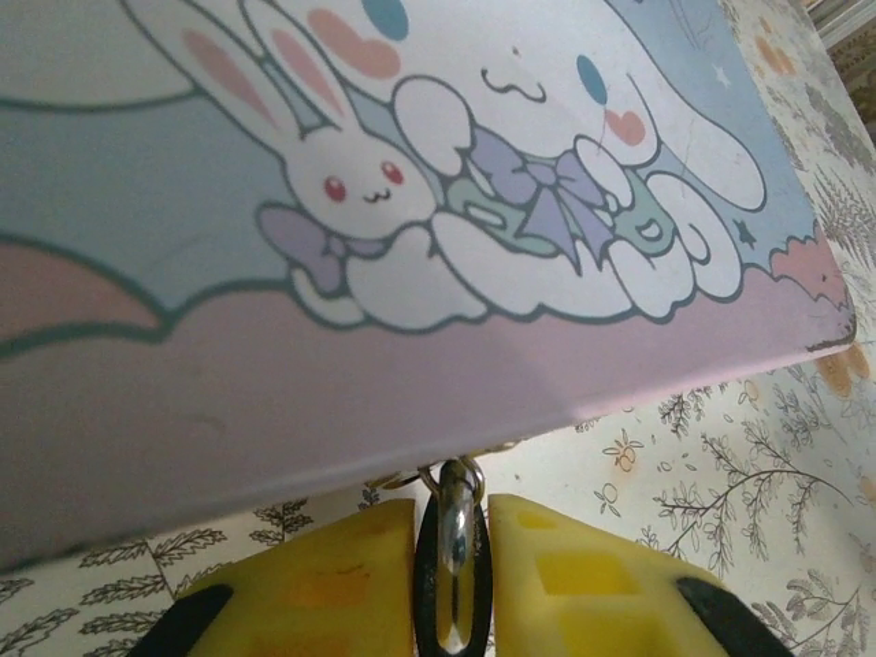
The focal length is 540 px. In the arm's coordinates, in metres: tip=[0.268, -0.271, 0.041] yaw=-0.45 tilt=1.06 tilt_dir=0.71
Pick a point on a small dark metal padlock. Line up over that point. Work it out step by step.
Small dark metal padlock: at (453, 582)
Spot straight below the gripper: (383, 537)
Offset right in the picture ≈ -0.012 m (measured in the arm's xy plane; from this camera angle, the point appears right of the landing spot)
Offset up in the picture ≈ -0.010 m
Picture right, in the arm's axes = (cos(yaw), sin(yaw)) = (cos(-0.45), sin(-0.45)) = (0.900, -0.435)
Picture up, in the arm's axes = (-sin(yaw), cos(yaw)) = (0.435, 0.900)
Move = offset right * picture right + offset up * picture up = -0.012 * (0.900, -0.435) + (-0.010) * (0.435, 0.900) = (-0.015, -0.004) m
Goal = tip + move = (0.268, -0.271) + (-0.015, -0.004) = (0.253, -0.275) m
Distance to move = sqrt((-0.015)^2 + (-0.004)^2) = 0.016 m
Already lined up (within 0.02 m)? 0.016 < 0.02, so yes
